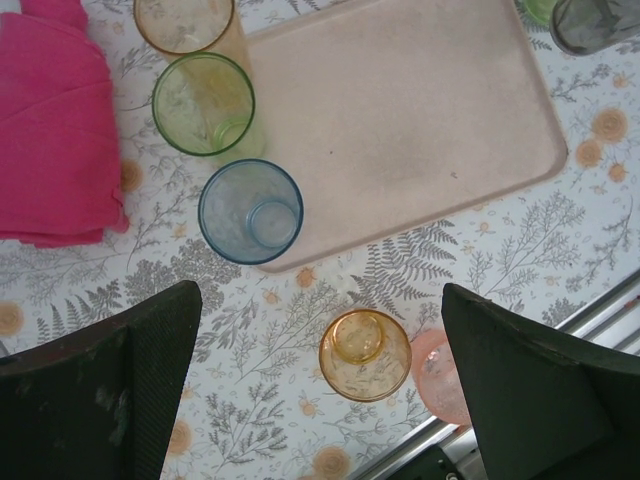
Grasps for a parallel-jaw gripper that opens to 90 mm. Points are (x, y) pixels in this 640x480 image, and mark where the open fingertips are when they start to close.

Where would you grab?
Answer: [[318, 376], [362, 295]]

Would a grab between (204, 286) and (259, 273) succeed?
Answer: No

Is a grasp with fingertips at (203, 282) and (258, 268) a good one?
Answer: No

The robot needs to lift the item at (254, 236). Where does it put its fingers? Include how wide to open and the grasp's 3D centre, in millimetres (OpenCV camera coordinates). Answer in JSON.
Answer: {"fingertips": [[272, 158], [292, 262]], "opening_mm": 90, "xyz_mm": [-28, -26, 334]}

